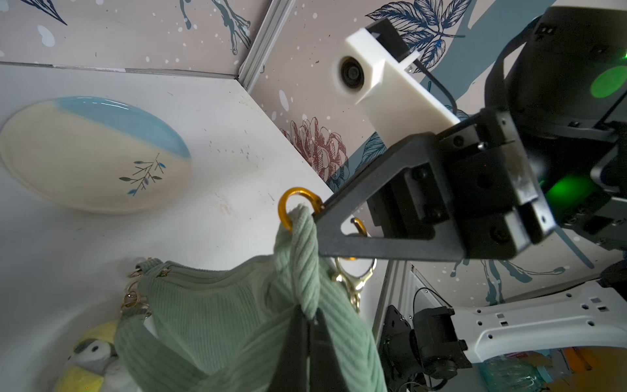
**In three-dimensional space, how far apart are the point at x=347, y=14 and the strap at x=300, y=258?
(A) 411 millimetres
(B) 666 millimetres**
B

**What's farther from the viewpoint: the point at x=157, y=304 or the strap at x=300, y=258?
(A) the strap at x=300, y=258
(B) the point at x=157, y=304**
B

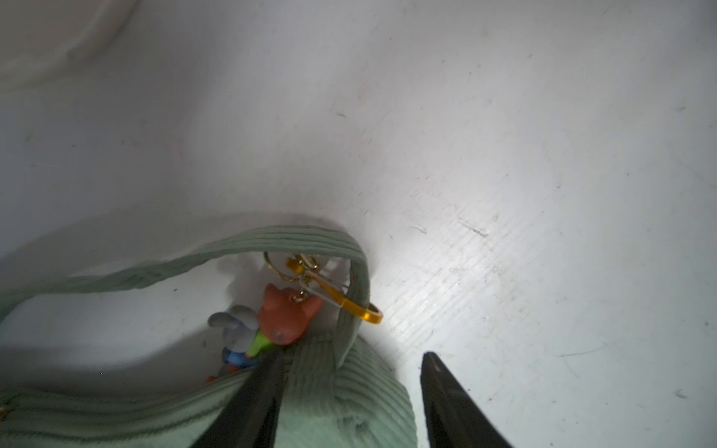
**In three-dimensional space, how far apart are the point at x=573, y=405 and the bag at x=329, y=391?
(A) 242 millimetres
(B) 152 millimetres
(C) 387 millimetres
(D) 618 millimetres**
B

**What's farther from the viewpoint: the point at x=611, y=286 or the point at x=599, y=55?
(A) the point at x=611, y=286
(B) the point at x=599, y=55**
A

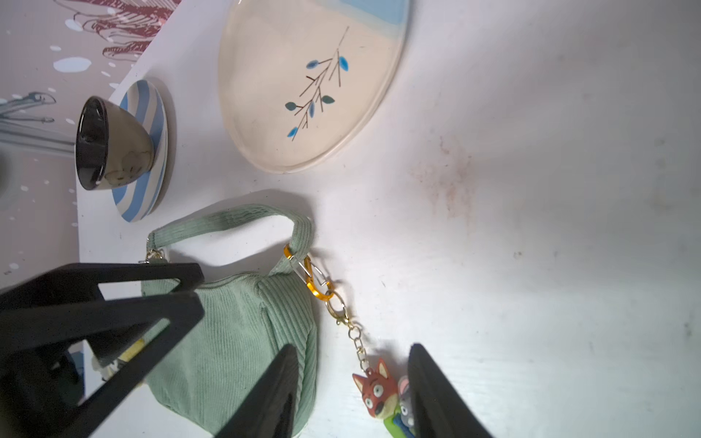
**In three-dimensional space, how far apart are the point at x=631, y=394 and the striped plate at x=159, y=169?
(A) 251 millimetres
(B) 130 millimetres
(C) 485 millimetres
(D) 936 millimetres**
C

**What's farther from the viewpoint: the striped plate at x=159, y=169 or the decoration at x=379, y=394?
(A) the decoration
(B) the striped plate**
B

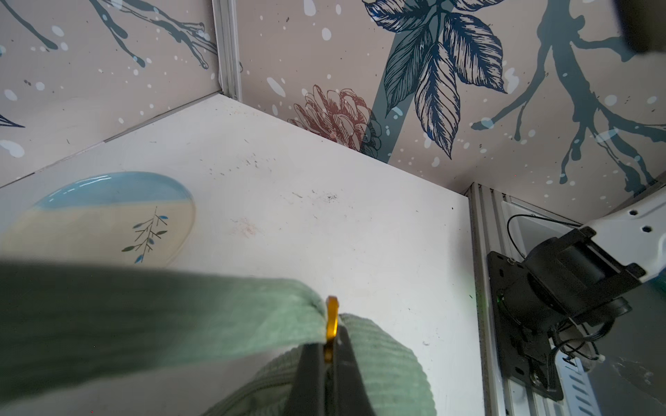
**In three-dimensional space, how far apart are the point at x=595, y=192 and the point at x=493, y=214?
(A) 316 millimetres
(B) 221 millimetres
(C) 452 millimetres**
B

**What's farther from the viewpoint: the point at x=117, y=207 or the point at x=603, y=170?
(A) the point at x=603, y=170
(B) the point at x=117, y=207**
A

